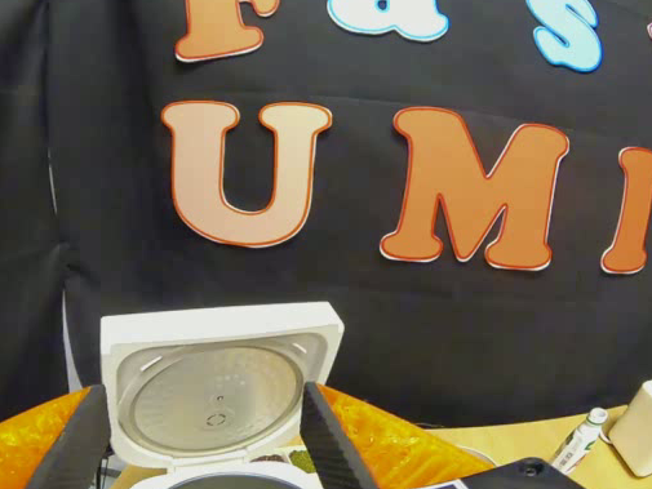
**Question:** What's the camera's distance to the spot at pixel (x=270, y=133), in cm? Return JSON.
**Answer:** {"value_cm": 72.2}

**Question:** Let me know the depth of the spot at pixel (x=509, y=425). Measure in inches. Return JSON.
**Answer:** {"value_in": 30.8}

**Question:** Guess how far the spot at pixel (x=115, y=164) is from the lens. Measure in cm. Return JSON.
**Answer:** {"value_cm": 76.1}

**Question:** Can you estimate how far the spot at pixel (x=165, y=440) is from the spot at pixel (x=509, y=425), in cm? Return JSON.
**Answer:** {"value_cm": 75.0}

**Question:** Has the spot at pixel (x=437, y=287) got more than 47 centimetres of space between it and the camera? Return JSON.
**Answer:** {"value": true}

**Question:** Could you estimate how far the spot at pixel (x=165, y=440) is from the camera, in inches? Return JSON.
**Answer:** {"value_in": 15.0}

